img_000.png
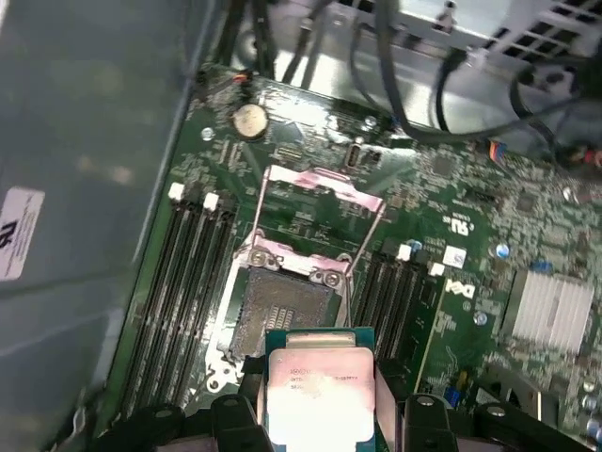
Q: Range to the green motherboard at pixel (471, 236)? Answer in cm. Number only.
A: 23.7
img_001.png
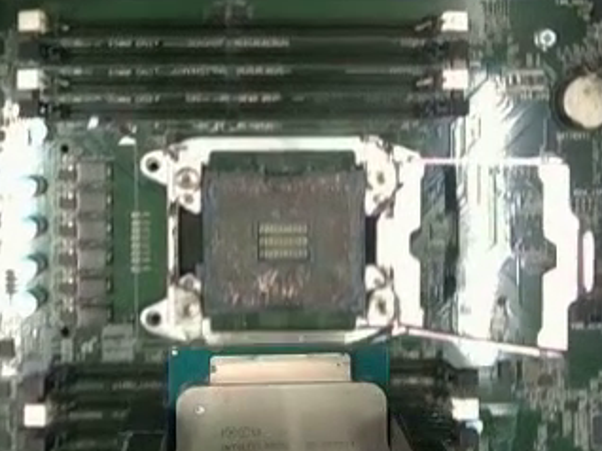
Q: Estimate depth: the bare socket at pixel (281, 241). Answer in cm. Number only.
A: 27.6
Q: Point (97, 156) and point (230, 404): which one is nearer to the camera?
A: point (230, 404)
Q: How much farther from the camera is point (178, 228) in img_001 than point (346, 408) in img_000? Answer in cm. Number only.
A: 12.8
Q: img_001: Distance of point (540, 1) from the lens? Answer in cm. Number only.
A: 28.4
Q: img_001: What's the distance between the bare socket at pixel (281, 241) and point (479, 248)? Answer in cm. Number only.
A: 7.5
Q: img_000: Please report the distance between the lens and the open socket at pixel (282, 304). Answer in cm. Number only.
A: 22.8
